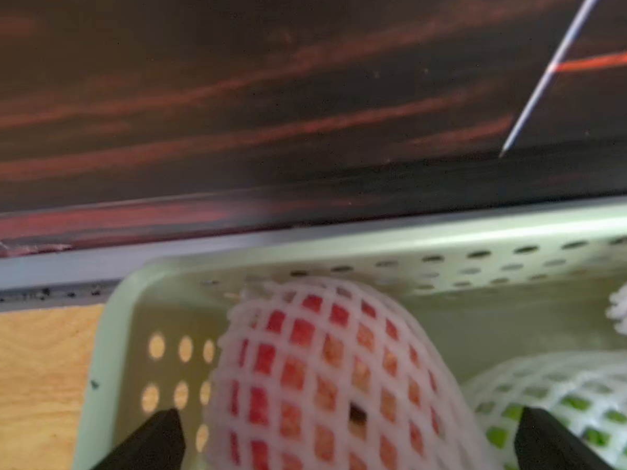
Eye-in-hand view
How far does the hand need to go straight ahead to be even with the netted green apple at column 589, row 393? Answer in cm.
To be level with the netted green apple at column 589, row 393, the gripper must still advance 1.3cm.

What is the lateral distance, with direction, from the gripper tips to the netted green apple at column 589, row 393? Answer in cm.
The left/right gap between the gripper fingers and the netted green apple at column 589, row 393 measures 7.5cm right.

